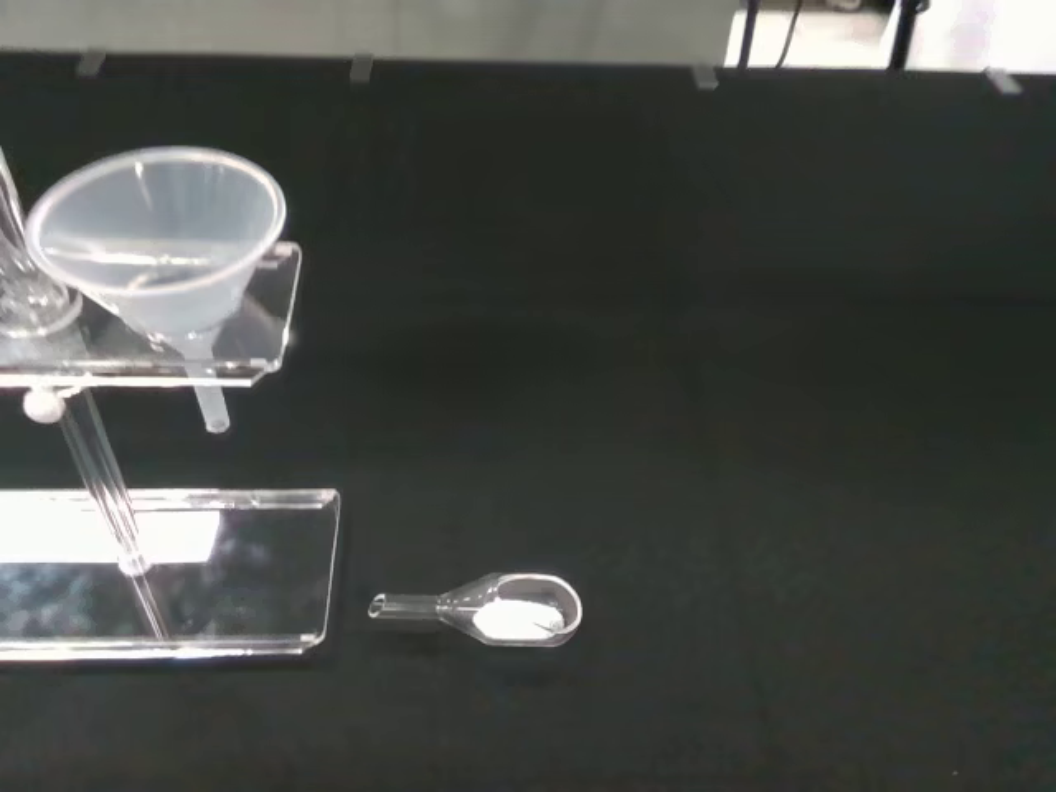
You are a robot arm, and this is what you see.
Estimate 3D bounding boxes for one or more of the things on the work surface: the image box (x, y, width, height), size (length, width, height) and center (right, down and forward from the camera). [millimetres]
- clear glass scoop: [368, 573, 214, 74]; [104, 30, 18]; [-26, 108, 509] mm

